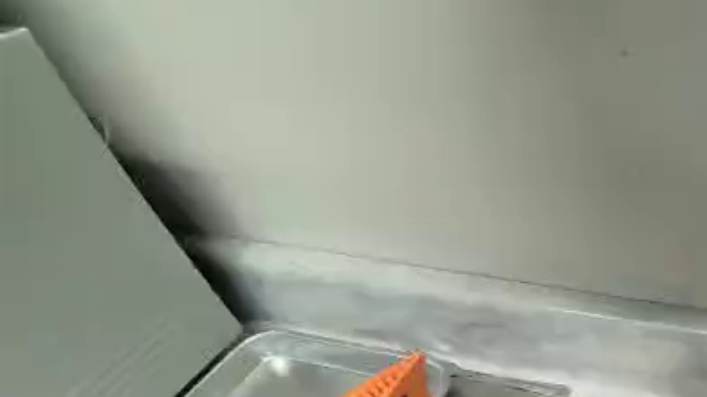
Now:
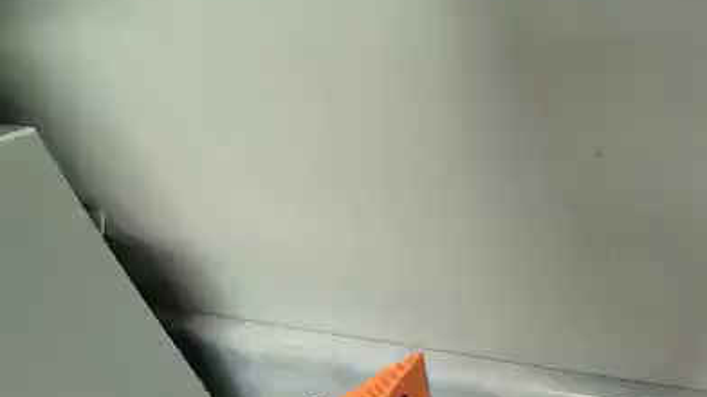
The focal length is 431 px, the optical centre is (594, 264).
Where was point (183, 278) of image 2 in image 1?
[194, 198]
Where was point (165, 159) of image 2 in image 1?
[165, 68]
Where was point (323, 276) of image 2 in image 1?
[336, 194]
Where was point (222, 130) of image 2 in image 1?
[222, 33]
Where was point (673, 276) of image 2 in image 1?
[696, 191]
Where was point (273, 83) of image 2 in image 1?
out of view
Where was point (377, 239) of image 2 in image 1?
[390, 152]
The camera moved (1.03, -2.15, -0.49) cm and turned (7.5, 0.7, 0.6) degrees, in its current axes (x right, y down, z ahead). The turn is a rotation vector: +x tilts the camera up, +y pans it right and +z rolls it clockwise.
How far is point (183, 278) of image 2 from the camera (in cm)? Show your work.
In image 1: (194, 198)
Lens distortion: too large to triangulate
Estimated depth ≈ 43.6 cm
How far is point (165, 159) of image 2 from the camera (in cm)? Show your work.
In image 1: (165, 68)
Lens distortion: too large to triangulate
Estimated depth ≈ 35.4 cm
